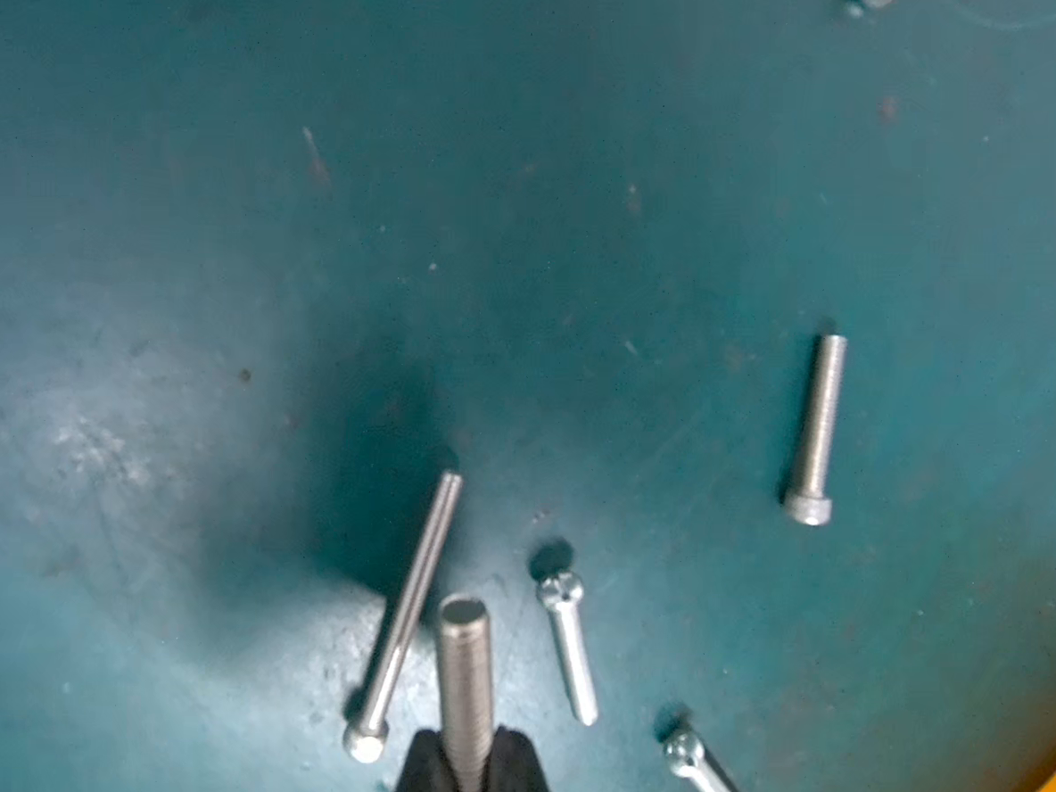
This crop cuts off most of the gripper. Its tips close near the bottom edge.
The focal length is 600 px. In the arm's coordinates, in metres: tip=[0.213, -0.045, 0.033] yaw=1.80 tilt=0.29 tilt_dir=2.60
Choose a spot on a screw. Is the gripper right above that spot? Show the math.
Screw: pixel (557, 592)
Spot straight below the gripper: (477, 770)
Offset right in the image ≈ 0.020 m
Offset up in the image ≈ 0.015 m
Image right, in the arm's axes = (cos(yaw), sin(yaw)) = (cos(1.80), sin(1.80)) = (-0.227, 0.974)
Image up, in the arm's axes = (-sin(yaw), cos(yaw)) = (-0.974, -0.227)
Move = offset right × image right + offset up × image up = 0.020 × (-0.227, 0.974) + 0.015 × (-0.974, -0.227) = (-0.019, 0.016) m
Target = tip + move = (0.213, -0.045) + (-0.019, 0.016) = (0.194, -0.029) m
Length of the move = √((-0.019)² + 0.016²) = 0.025 m
Lined up (within 0.02 m)? 0.025 ≥ 0.02, so no
